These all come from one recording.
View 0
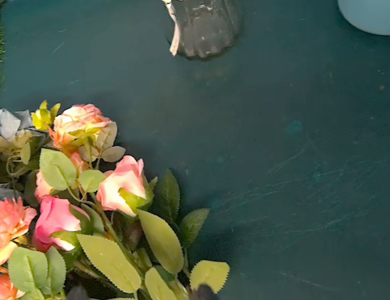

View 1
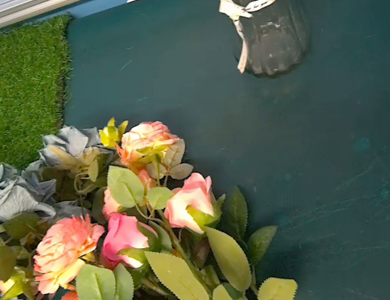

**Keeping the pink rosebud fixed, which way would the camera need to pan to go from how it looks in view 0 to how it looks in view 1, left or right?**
Left.

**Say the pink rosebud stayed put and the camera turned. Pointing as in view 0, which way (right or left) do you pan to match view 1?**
Left.

